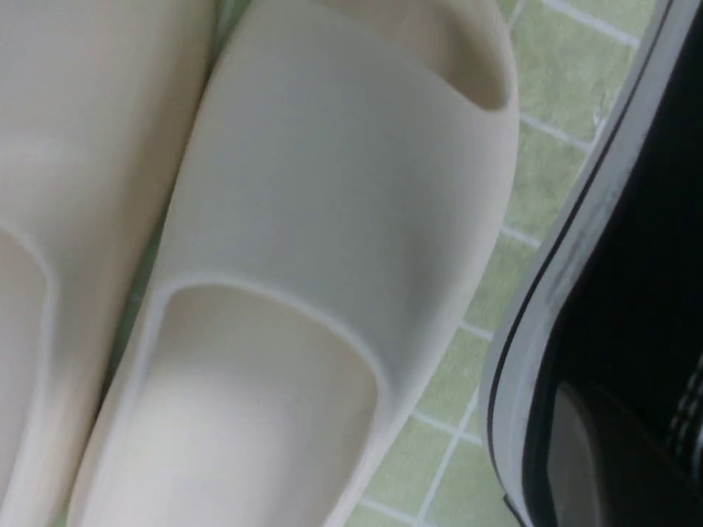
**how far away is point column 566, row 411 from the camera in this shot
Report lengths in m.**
About 0.112 m from the camera.

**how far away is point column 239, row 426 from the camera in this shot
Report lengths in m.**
It's 0.248 m away.

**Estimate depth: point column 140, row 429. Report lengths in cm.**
It's 23.4 cm away.

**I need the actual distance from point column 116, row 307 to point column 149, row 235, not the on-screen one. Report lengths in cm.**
About 2.7 cm.

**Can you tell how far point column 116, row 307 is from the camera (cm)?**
The depth is 22.0 cm.

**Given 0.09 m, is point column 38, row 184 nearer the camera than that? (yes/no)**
no

